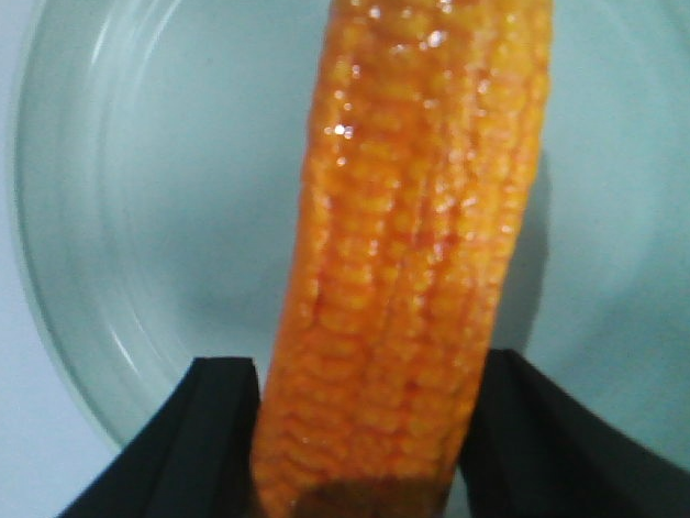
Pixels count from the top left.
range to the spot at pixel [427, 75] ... 81 mm
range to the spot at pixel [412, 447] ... 91 mm
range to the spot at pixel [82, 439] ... 184 mm
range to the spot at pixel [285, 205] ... 151 mm
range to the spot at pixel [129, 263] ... 163 mm
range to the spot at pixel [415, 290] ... 86 mm
